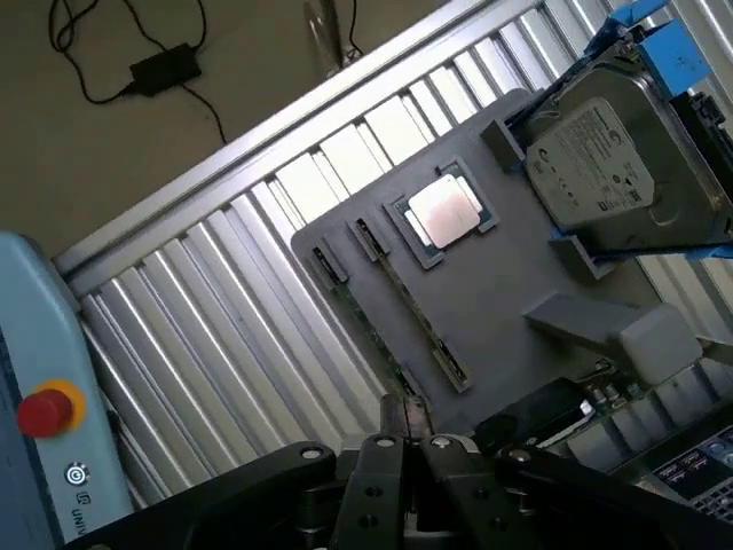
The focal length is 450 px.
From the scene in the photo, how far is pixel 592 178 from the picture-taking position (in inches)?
9.90

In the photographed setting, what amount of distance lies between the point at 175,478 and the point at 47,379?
12.0 cm

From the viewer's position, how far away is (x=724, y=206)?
186 mm

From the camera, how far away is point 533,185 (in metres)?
0.32

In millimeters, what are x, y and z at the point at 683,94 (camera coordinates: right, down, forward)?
(129, -75, 181)

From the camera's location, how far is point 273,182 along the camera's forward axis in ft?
1.13

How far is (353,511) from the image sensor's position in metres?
0.08

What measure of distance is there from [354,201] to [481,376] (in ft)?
0.53

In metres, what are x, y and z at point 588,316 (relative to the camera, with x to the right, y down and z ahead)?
(0.126, 0.021, 0.253)

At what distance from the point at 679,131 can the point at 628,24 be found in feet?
0.16

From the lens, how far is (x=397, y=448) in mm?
108

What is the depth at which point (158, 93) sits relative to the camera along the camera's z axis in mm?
1162

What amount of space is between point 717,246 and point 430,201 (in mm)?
167

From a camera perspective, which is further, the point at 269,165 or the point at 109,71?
the point at 109,71

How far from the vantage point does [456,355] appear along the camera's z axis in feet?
1.02

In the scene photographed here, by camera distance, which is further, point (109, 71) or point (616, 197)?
point (109, 71)

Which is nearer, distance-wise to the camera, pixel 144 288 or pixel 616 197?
pixel 616 197

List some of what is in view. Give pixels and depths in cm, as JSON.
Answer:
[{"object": "ram", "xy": [412, 304], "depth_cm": 33.1}, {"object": "grey holder", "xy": [504, 298], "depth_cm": 33.2}, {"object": "hard drive", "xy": [601, 149], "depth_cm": 23.0}, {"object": "worktop", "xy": [229, 298], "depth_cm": 34.4}, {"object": "square silver chip", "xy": [444, 212], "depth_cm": 31.7}]
